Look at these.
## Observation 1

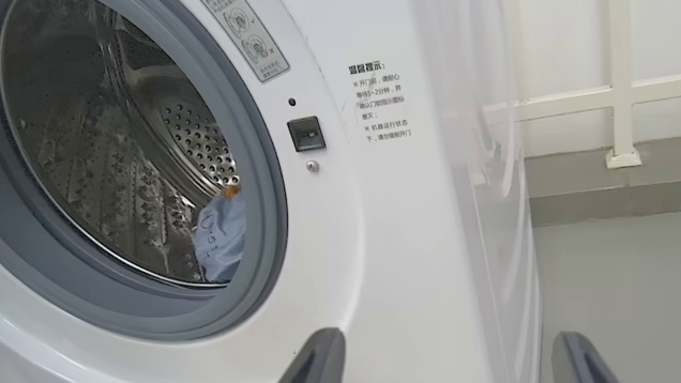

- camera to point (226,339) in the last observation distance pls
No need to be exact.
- It's roughly 474 millimetres from the lens.
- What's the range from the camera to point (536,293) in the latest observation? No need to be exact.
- It's roughly 671 millimetres from the lens.
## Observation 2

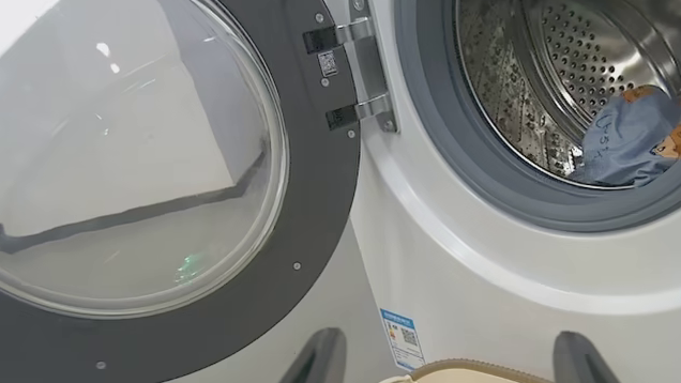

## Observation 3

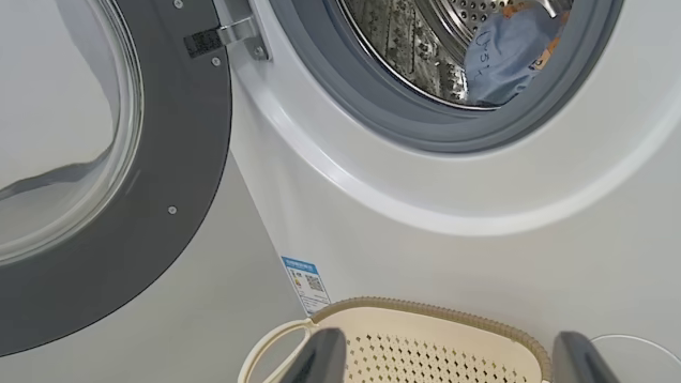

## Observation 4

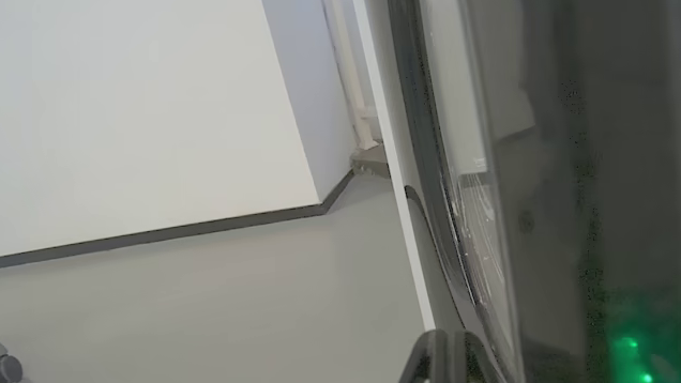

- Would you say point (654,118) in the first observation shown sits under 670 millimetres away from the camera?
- no
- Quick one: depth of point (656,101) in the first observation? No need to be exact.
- That's 981 millimetres.
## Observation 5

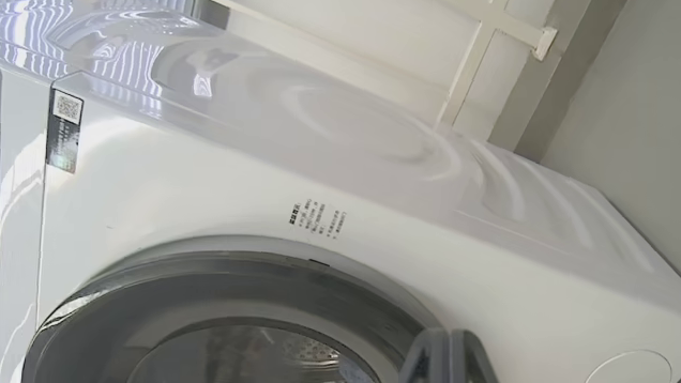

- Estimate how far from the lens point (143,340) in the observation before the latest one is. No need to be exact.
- Roughly 1165 millimetres from the viewpoint.
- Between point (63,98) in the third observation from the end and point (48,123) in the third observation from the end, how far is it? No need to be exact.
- Approximately 22 millimetres.
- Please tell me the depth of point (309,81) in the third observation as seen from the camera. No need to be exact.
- 536 millimetres or so.
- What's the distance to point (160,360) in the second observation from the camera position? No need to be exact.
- About 503 millimetres from the camera.
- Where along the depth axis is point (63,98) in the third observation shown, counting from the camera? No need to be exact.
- 451 millimetres.
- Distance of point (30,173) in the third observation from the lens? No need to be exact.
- The camera is 451 millimetres from point (30,173) in the third observation.
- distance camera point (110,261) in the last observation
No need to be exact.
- It's 501 millimetres away.
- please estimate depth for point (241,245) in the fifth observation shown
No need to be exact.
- That's 465 millimetres.
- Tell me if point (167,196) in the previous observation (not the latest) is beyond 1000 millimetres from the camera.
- yes
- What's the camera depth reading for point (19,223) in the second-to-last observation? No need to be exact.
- It's roughly 2122 millimetres from the lens.
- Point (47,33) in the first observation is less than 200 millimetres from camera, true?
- no
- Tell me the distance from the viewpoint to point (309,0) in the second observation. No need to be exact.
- It's about 499 millimetres away.
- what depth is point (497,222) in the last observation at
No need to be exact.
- The depth is 509 millimetres.
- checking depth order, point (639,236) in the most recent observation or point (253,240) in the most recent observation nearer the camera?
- Point (253,240) in the most recent observation is closer.
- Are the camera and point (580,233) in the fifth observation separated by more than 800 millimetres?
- no
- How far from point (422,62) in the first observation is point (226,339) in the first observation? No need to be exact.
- 306 millimetres or so.
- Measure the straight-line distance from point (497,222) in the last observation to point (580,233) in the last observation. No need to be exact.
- Estimated: 127 millimetres.
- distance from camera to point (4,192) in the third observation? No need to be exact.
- Estimated at 444 millimetres.
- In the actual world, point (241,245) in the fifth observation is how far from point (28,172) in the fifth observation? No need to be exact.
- About 182 millimetres, straight-line.
